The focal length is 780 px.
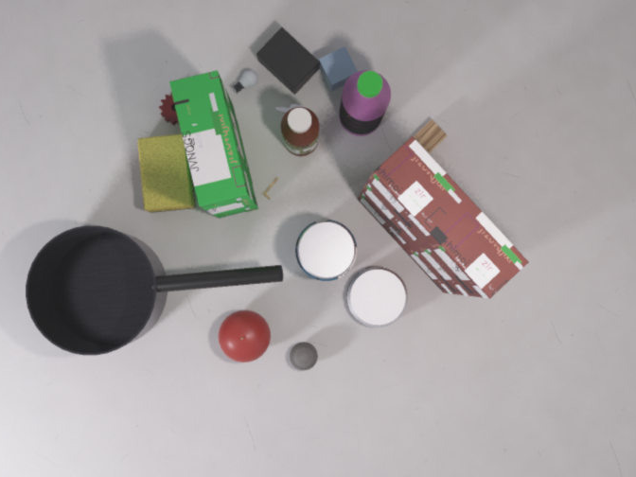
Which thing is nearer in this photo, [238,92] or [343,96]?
[343,96]

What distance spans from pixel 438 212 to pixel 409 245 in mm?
210

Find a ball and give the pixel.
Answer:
(303, 356)

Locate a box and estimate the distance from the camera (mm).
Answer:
[214, 145], 917 mm

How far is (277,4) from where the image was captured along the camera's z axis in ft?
3.723

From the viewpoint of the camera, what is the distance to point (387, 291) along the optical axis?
108.1 cm

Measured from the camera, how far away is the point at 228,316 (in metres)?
1.069

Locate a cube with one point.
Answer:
(337, 68)

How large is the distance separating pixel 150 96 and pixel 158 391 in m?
0.424

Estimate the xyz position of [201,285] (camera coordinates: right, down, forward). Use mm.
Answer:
(-152, 61, 1010)

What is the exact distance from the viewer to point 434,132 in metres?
1.103

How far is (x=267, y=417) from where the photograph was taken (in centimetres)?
110.5

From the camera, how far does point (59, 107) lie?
1124 mm

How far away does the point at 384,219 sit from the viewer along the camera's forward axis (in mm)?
1036

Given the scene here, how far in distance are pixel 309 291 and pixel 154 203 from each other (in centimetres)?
25.1

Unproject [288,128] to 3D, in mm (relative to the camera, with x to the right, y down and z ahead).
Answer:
(-39, -143, 1008)

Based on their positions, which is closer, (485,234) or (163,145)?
(485,234)

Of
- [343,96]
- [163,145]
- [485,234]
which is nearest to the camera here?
[485,234]

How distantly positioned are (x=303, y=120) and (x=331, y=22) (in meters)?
0.226

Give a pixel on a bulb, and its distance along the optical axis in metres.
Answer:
[246,80], 1.108 metres

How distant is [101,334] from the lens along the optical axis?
3.624 feet
